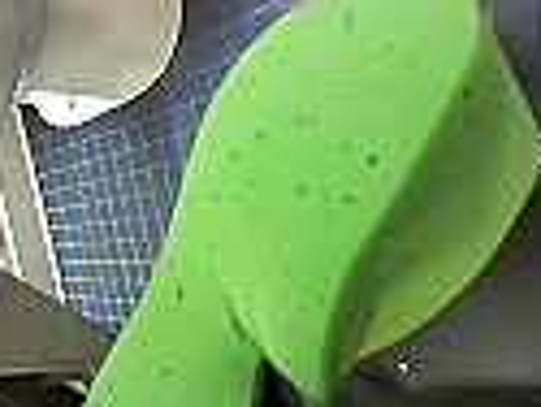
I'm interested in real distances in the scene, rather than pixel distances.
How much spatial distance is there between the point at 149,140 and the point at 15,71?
12.83 inches

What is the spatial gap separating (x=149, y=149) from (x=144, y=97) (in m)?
0.111

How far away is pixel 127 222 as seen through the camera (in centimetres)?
88.6

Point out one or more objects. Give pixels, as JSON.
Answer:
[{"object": "bright green sponge", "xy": [331, 184]}]

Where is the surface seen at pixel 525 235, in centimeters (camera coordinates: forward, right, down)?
(25.0, 15.6, 2.0)

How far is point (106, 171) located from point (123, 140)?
104mm

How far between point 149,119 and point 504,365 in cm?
73.1

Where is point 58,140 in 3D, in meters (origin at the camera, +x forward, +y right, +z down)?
(0.966, -0.574, -0.171)

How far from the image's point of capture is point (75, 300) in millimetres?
1059

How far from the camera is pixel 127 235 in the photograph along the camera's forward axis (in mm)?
894

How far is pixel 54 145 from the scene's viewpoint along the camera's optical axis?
97.8cm

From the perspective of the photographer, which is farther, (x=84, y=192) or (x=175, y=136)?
(x=84, y=192)

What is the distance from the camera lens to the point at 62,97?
88.5 cm

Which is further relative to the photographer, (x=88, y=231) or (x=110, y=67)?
(x=88, y=231)

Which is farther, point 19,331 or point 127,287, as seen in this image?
point 127,287

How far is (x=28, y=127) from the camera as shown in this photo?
1.028 metres

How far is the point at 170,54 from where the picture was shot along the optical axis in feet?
2.379

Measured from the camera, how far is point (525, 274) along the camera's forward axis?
253mm
